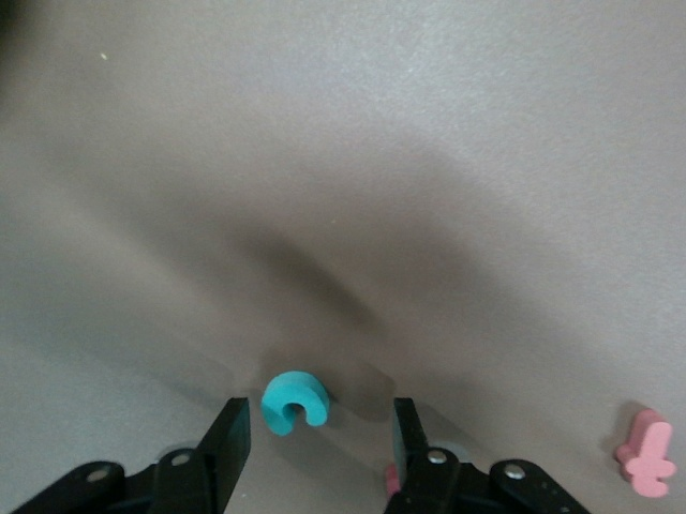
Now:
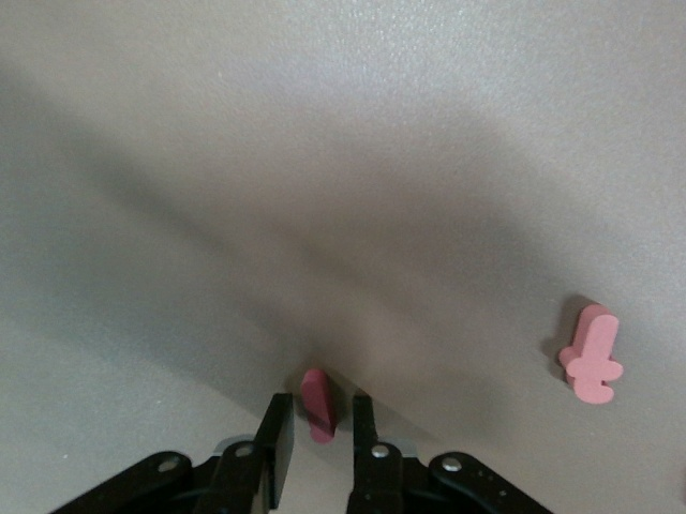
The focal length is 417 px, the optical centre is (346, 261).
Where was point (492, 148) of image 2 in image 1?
[563, 283]
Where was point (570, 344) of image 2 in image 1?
[627, 442]
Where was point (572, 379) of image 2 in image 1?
[630, 475]
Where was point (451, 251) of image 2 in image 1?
[524, 364]
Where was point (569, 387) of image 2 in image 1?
[627, 481]
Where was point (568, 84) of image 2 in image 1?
[628, 236]
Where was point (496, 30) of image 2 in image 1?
[571, 194]
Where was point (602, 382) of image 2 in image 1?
[658, 479]
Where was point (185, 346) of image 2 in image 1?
[276, 442]
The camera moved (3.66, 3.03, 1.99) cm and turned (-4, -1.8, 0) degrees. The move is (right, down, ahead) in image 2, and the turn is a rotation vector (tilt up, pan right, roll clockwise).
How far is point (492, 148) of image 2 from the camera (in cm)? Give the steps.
In image 1: (563, 283)
Lens distortion: small
Corrected for the turn = (563, 283) rotated by (4, 1.8, 0) degrees = (580, 254)
Shift in y = 254 - 148 = 106 px
Pixels from centre = 254 - 261 = -7 px
Depth = (focal length * move down - pixels from centre * move ahead) / shift = (417 * 3.03 - (-7) * 1.99) / 106 = (1263.51 - (-13.93)) / 106 = 1277.44 / 106 = 12.1 cm
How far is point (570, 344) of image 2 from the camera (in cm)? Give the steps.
In image 1: (627, 442)
Lens distortion: small
Corrected for the turn = (627, 442) rotated by (4, 1.8, 0) degrees = (638, 412)
Shift in x = 638 - 570 = 68 px
Pixels from centre = 638 - 346 = 292 px
Depth = (focal length * move right - pixels from centre * move ahead) / shift = (417 * 3.66 - 292 * 1.99) / 68 = (1526.22 - 581.08) / 68 = 945.14 / 68 = 13.9 cm
